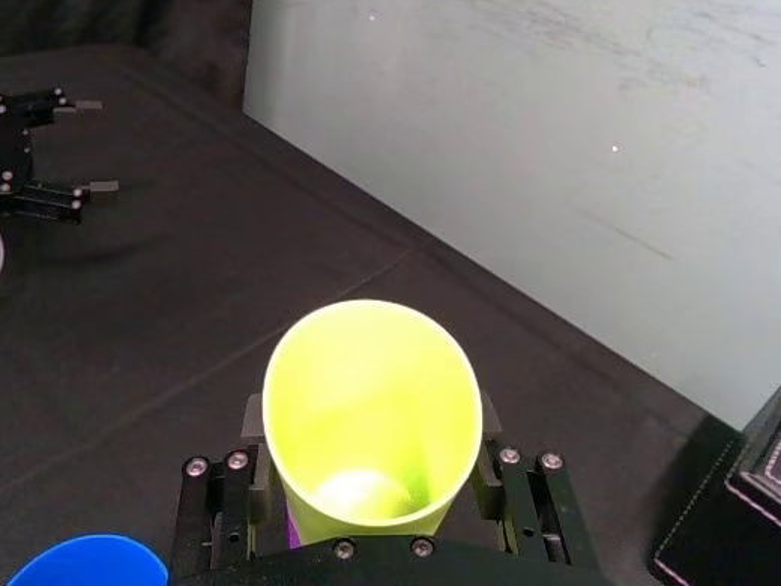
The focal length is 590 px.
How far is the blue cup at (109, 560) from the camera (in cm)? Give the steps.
Physical size: about 4.5 cm
Opposite edges: (33, 560), (159, 560)
Size in pixels = 159 - 33 = 126 px
Depth = focal length * physical size / size in pixels = 590 * 4.5 / 126 = 21.1 cm
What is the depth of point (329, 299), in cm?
47.0
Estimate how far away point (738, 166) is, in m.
0.58
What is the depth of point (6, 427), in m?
0.34
